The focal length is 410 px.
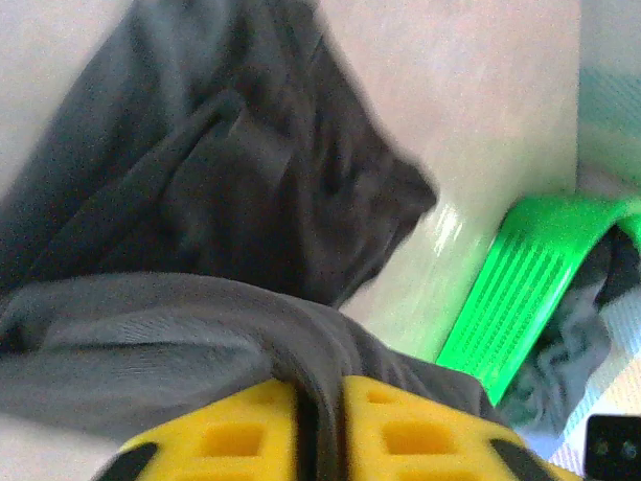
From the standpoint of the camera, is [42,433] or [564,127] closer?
[42,433]

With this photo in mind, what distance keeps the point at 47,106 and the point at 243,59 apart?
0.081 meters

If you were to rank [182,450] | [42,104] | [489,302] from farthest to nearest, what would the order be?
[489,302]
[42,104]
[182,450]

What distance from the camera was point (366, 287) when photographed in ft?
1.187

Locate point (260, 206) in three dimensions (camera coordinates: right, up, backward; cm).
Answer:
(-3.2, 1.8, -21.8)

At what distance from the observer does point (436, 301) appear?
0.470 m

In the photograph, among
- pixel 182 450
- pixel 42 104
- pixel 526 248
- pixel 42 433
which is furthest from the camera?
pixel 526 248

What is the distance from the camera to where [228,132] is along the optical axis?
18.9 cm

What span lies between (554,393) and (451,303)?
183mm

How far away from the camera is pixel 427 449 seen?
69 mm

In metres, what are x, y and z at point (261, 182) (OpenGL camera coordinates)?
(-0.030, 0.030, -0.212)

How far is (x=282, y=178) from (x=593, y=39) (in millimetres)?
358

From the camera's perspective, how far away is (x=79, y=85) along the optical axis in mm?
159

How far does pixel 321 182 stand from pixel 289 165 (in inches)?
1.20

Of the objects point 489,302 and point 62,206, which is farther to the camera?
point 489,302

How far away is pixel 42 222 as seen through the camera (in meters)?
0.164

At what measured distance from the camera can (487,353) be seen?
477 mm

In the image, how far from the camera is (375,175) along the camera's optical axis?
0.275m

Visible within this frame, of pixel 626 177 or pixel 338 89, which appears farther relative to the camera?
pixel 626 177

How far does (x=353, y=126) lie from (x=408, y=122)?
0.193 feet

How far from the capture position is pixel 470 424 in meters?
0.068

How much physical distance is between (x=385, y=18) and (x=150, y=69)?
0.138 meters

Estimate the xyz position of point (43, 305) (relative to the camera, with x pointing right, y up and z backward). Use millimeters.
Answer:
(-109, -26, -160)
